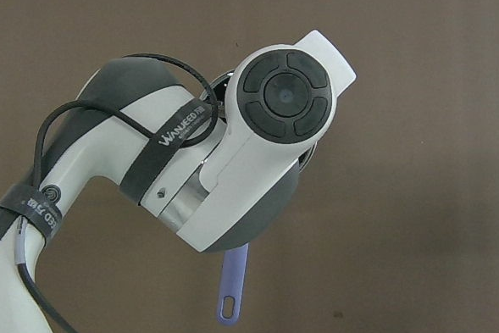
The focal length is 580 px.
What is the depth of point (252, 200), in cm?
44.8
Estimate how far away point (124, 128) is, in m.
0.440
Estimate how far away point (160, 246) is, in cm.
85.9
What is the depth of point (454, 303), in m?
0.856
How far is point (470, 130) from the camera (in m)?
0.890
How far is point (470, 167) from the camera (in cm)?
88.4
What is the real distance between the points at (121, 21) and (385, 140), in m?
0.448
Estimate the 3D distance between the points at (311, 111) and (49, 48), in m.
0.608
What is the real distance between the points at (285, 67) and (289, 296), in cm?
51.6
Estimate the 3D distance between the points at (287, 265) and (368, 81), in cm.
30.7
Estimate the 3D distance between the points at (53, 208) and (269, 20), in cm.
58.2
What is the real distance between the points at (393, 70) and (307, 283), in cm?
35.0
